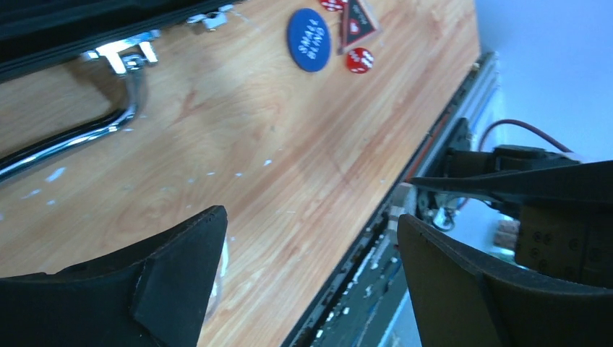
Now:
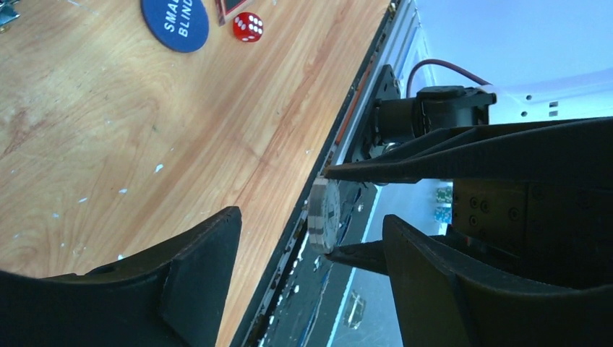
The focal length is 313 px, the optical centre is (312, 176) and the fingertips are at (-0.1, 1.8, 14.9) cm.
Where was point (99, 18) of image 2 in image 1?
[258, 33]
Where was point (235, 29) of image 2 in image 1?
[348, 60]
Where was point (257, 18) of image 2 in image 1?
[370, 54]
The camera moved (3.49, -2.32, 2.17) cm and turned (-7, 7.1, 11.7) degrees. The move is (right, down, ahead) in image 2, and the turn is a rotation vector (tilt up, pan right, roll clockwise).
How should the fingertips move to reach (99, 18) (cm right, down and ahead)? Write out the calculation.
Match in image 1: (258, 33)
Lens distortion: small
Corrected for the turn = (258, 33) rotated by (7, -7.1, -11.7) degrees = (177, -2)
Parallax in x = 177 - 99 = 78 px
Pixels from centre = 177 - 312 = -135 px
Depth = (focal length × move right - pixels from centre × move ahead) / parallax = (313 × 3.49 - (-135) × 2.17) / 78 = (1092.37 - (-292.95)) / 78 = 1385.32 / 78 = 17.8 cm
Right of the camera ≈ -12.3 cm
Down from the camera ≈ -9.2 cm
Offset = (right, down, depth) - fingertips = (-12.3, -9.2, 17.8) - (-0.1, 1.8, 14.9) = (-12.2, -11.0, 2.9) cm
Between the fingers? no
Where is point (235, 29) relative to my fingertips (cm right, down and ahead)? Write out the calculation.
Match in image 1: (348, 60)
Lens distortion: small
Corrected for the turn = (348, 60) rotated by (7, -7.1, -11.7) degrees = (281, 13)
Parallax in x = 281 - 235 = 46 px
Pixels from centre = 281 - 312 = -31 px
Depth = (focal length × move right - pixels from centre × move ahead) / parallax = (313 × 3.49 - (-31) × 2.17) / 46 = (1092.37 - (-67.27)) / 46 = 1159.64 / 46 = 25.2 cm
Right of the camera ≈ -6.2 cm
Down from the camera ≈ -12.0 cm
Offset = (right, down, depth) - fingertips = (-6.2, -12.0, 25.2) - (-0.1, 1.8, 14.9) = (-6.1, -13.8, 10.3) cm
Between the fingers? no
